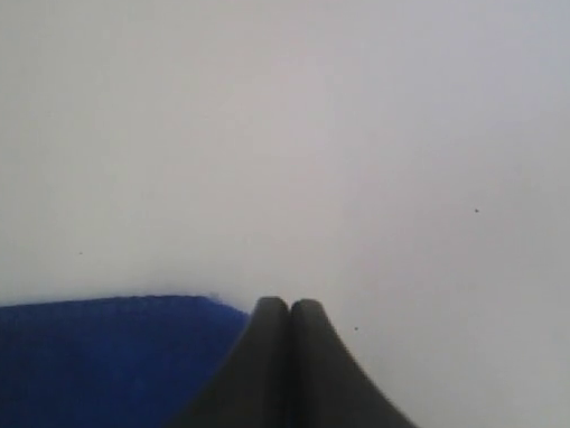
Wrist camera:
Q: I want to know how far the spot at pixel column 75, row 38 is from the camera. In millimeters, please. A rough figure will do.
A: 209
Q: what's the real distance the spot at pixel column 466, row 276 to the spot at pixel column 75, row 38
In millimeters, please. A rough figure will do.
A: 176
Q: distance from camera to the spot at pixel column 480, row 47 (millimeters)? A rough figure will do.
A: 262
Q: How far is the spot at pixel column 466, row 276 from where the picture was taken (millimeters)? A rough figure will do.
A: 219
